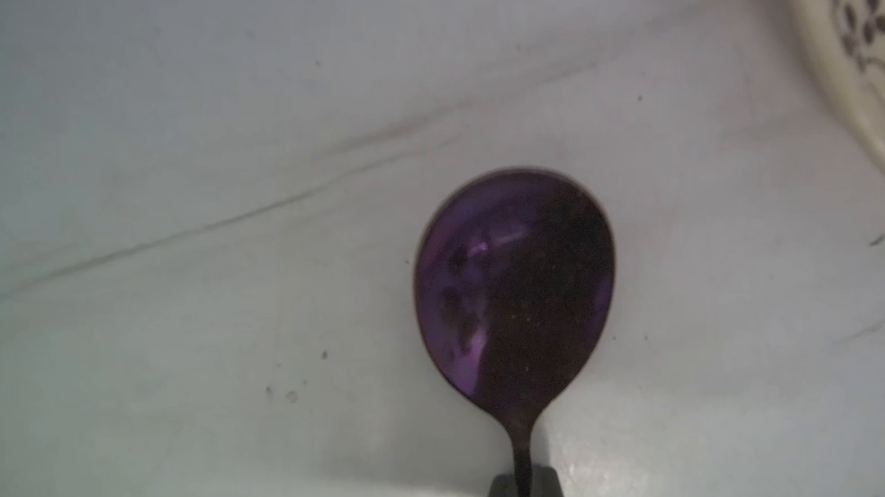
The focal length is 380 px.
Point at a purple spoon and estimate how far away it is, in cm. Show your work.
Pixel: (515, 261)
Opposite edges: (417, 314), (578, 371)
Span in the image = √((578 − 417)² + (371 − 314)²) = 171 px
Real span ≈ 3.9 cm
Distance from the camera = focal length × real span ÷ span in the image = 380 × 3.9 ÷ 171 = 8.7 cm
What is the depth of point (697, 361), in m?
0.091
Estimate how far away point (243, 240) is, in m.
0.077
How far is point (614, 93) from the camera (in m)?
0.076
